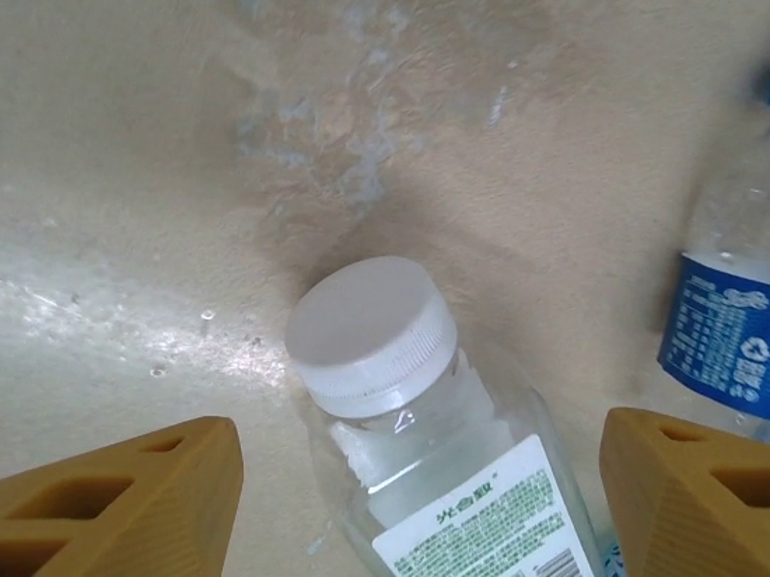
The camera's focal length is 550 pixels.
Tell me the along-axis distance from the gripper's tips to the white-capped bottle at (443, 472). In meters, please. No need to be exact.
about 0.03 meters
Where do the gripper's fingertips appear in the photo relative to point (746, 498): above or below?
above
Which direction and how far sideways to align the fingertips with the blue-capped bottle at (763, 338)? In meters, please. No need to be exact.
right 0.11 meters
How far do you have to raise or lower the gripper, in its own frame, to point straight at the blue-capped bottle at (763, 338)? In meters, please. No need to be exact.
down 0.03 meters
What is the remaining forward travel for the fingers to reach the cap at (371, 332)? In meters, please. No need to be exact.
about 0.03 meters
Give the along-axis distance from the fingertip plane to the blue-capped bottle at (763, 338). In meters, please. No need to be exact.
about 0.07 meters
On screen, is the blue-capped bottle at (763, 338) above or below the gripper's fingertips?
above
